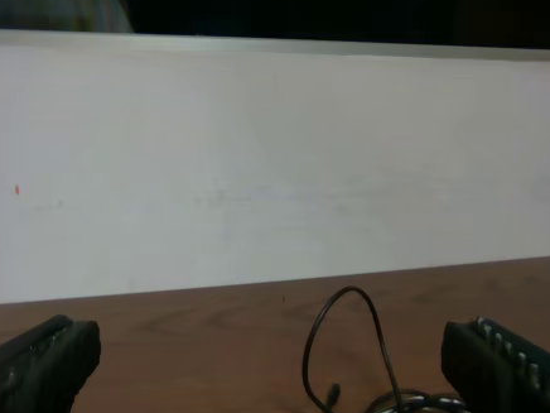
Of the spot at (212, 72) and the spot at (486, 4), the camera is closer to the spot at (212, 72).
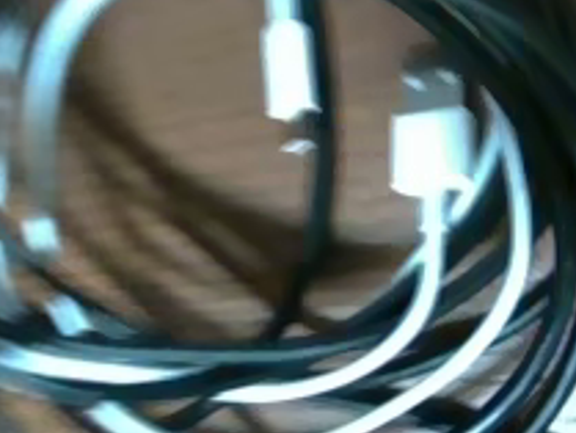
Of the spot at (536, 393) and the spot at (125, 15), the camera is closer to the spot at (536, 393).
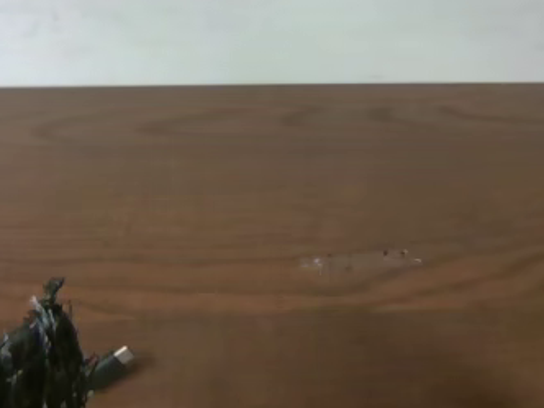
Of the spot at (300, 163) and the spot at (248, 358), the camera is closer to the spot at (248, 358).
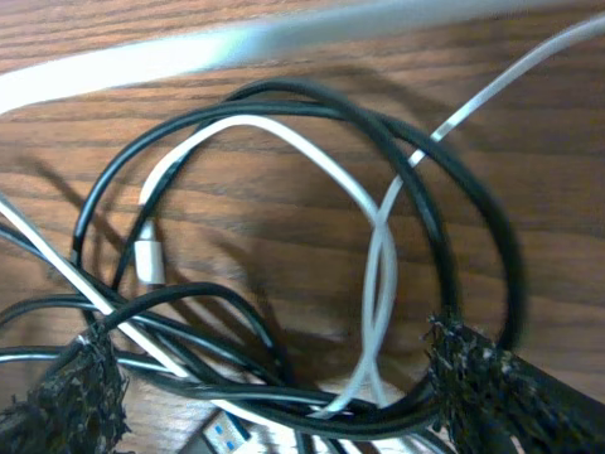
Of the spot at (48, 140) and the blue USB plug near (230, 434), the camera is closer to the blue USB plug near (230, 434).
